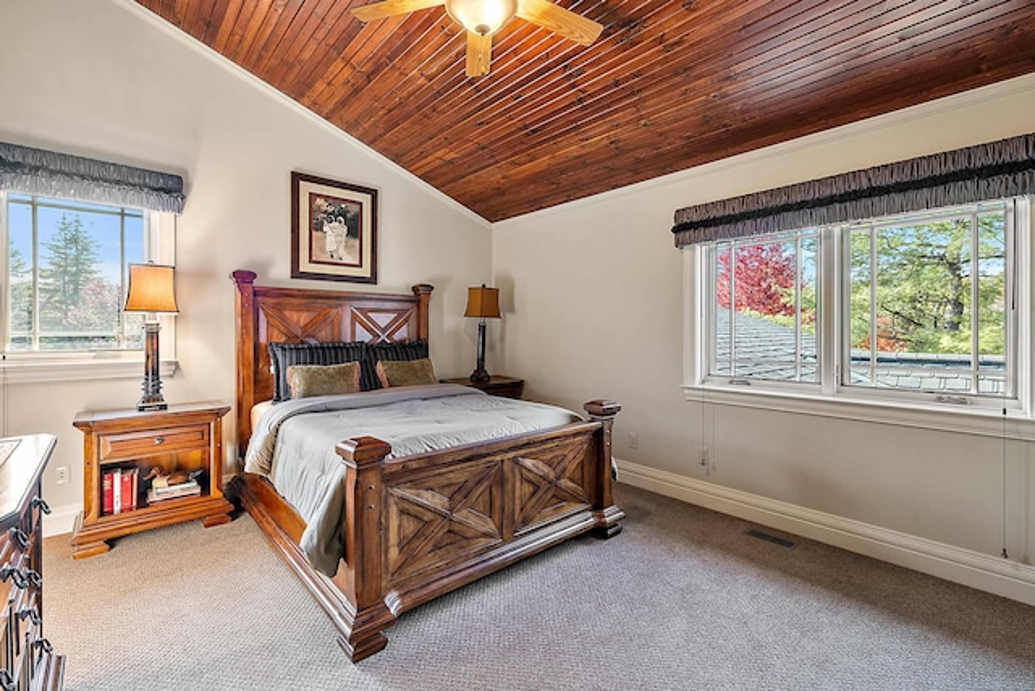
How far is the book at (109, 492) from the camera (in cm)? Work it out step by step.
Opposite edges: (108, 470), (108, 515)
Physical size ~ 25.8 cm
Apparent size = 515 - 470 = 45 px
Focal length ~ 480 px
Distance from the camera = focal length * physical size / apparent size = 480 * 25.8 / 45 = 275.2 cm
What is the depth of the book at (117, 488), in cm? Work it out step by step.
Opposite edges: (117, 468), (116, 514)
Physical size ~ 26.9 cm
Apparent size = sqrt((117 - 116)**2 + (514 - 468)**2) = 46 px
Distance from the camera = focal length * physical size / apparent size = 480 * 26.9 / 46 = 280.7 cm
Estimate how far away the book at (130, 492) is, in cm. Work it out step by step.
Opposite edges: (131, 468), (129, 511)
Physical size ~ 25.6 cm
Apparent size = sqrt((131 - 129)**2 + (511 - 468)**2) = 43 px
Distance from the camera = focal length * physical size / apparent size = 480 * 25.6 / 43 = 285.8 cm
